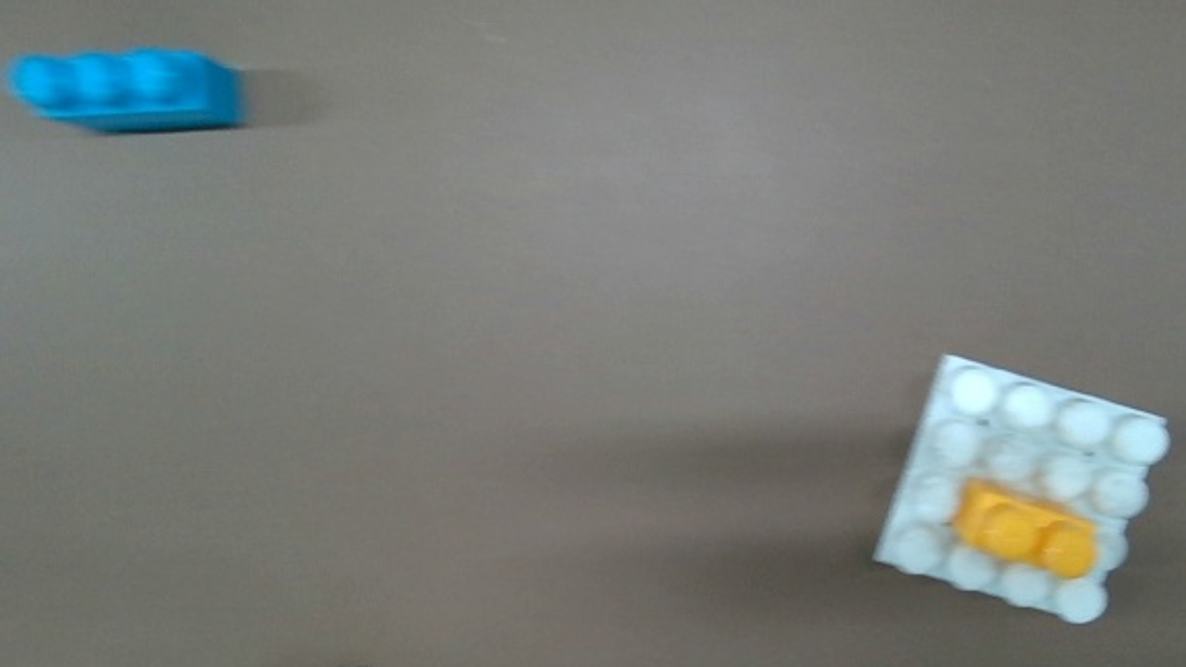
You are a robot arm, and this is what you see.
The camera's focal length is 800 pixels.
(1) Tell me the distance from the camera to the yellow block at (1007, 523).
A: 42.0 cm
B: 23.5 cm
Solution: A
(2) 2 cm: is the yellow block at (1007, 523) wider than that?
A: Yes
B: No
Solution: A
